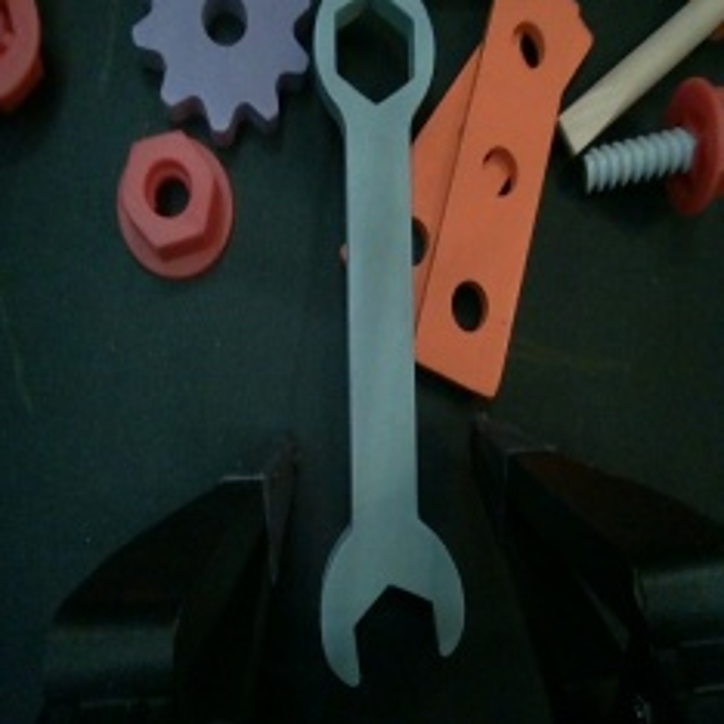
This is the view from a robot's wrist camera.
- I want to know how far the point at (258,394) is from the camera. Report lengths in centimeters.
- 12.2 cm.
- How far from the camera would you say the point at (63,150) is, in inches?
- 4.7 in.
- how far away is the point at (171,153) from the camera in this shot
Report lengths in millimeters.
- 115 mm.
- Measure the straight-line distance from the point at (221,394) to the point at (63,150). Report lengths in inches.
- 2.3 in.
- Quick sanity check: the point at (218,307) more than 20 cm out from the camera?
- No.
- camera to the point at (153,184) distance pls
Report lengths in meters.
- 0.117 m.
